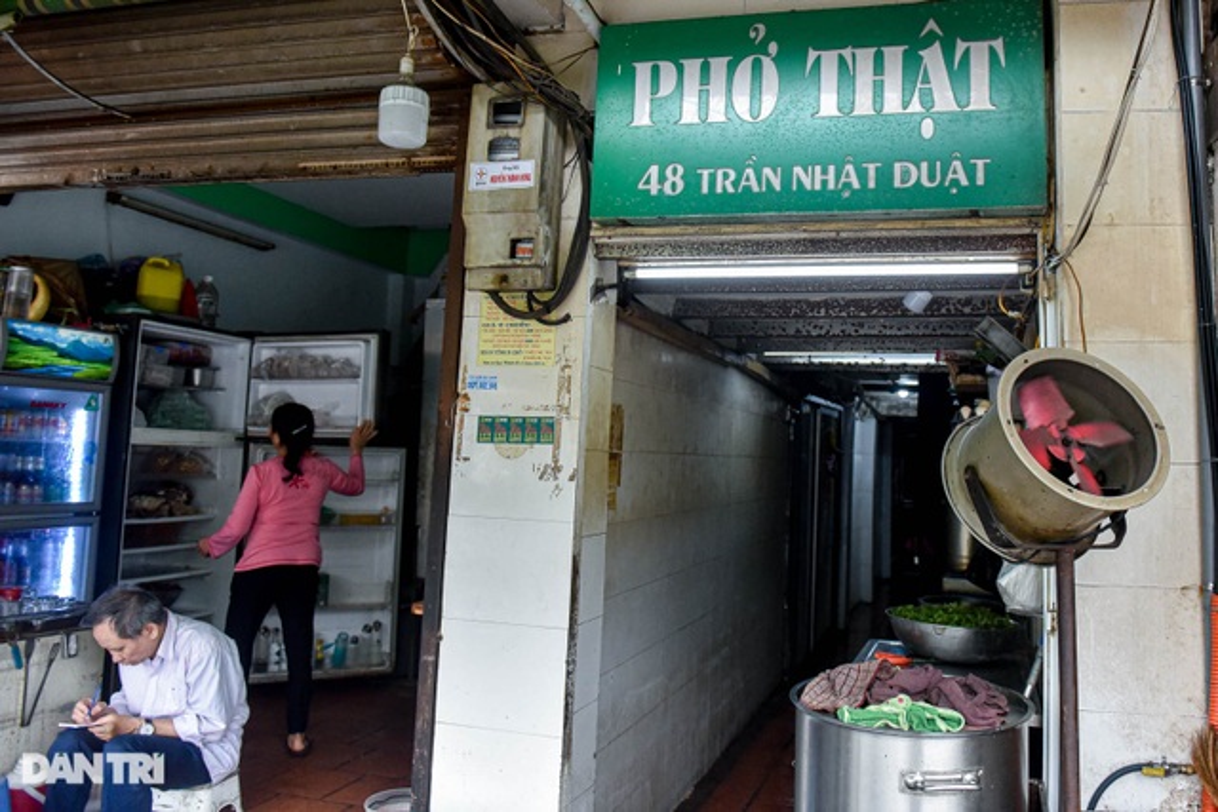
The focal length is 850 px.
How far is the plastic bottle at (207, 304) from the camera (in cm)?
575.4
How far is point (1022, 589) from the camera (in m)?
2.920
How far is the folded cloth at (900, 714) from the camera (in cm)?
251.0
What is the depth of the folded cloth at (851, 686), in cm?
273.0
